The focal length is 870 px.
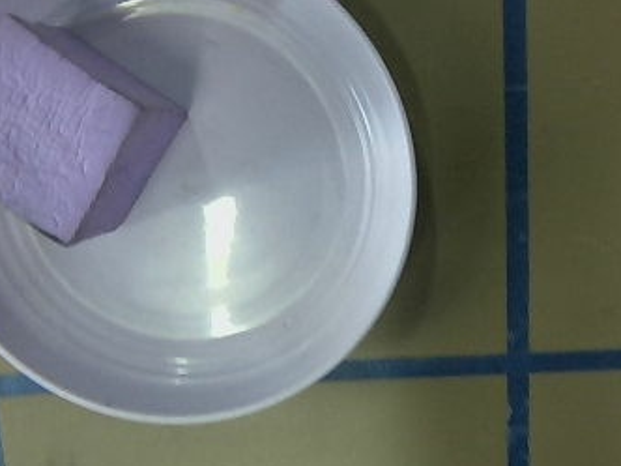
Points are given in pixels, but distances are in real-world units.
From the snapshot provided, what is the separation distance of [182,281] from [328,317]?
2.60 inches

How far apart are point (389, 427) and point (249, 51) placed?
17.6cm

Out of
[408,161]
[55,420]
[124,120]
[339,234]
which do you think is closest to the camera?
[124,120]

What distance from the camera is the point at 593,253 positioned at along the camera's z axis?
14.46 inches

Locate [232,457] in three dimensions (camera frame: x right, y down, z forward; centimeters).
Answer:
(-3.5, 10.3, 39.9)

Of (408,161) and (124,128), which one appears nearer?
(124,128)

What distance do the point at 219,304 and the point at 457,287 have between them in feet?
0.34

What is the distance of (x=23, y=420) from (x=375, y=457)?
6.30 inches

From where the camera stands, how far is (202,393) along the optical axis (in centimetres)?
37.7

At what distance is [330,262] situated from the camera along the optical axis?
375mm

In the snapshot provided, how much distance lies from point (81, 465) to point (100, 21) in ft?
0.65

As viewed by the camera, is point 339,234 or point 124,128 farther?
point 339,234

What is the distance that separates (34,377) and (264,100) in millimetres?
151

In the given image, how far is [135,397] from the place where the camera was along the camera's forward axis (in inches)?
14.91

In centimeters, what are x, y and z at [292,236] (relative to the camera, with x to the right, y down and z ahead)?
(-0.7, 0.2, 37.7)

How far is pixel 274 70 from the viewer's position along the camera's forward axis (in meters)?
0.37

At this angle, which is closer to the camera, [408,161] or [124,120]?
[124,120]

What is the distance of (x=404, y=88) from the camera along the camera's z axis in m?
0.36

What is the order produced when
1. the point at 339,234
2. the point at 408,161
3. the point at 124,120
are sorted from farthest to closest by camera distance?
the point at 339,234 → the point at 408,161 → the point at 124,120

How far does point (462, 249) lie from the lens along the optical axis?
0.37m

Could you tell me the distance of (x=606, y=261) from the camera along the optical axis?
36.7cm

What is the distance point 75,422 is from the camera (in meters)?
0.40

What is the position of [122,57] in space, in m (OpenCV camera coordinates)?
(-0.077, -0.072, 0.371)
